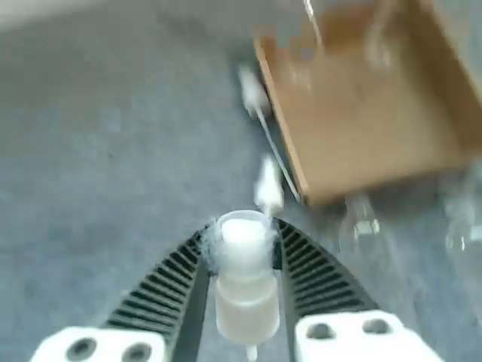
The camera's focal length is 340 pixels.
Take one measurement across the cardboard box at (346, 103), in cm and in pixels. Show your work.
Actual size ≈ 15.3 cm
Endpoints: (279, 125), (462, 67)
Apparent size = √((462 − 279)² + (125 − 67)²) = 192 px
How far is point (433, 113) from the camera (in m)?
0.30
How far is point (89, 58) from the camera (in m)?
0.38
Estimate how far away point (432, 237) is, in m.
0.28
